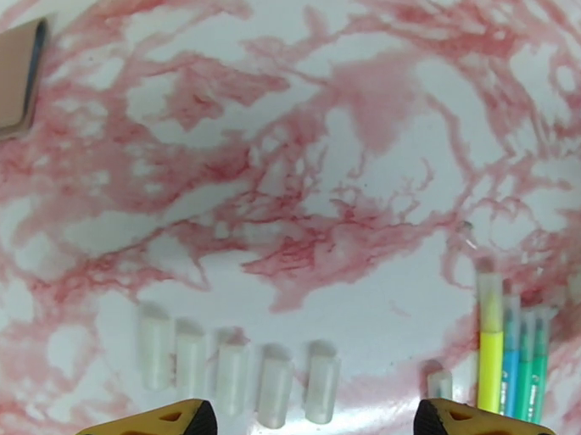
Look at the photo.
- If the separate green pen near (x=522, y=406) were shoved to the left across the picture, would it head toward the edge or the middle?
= the middle
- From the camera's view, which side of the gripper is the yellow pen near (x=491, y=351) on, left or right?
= right
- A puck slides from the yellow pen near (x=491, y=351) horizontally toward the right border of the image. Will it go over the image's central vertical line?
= no
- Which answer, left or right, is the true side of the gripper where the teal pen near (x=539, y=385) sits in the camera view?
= right
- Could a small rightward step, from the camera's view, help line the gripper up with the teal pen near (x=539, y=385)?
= yes
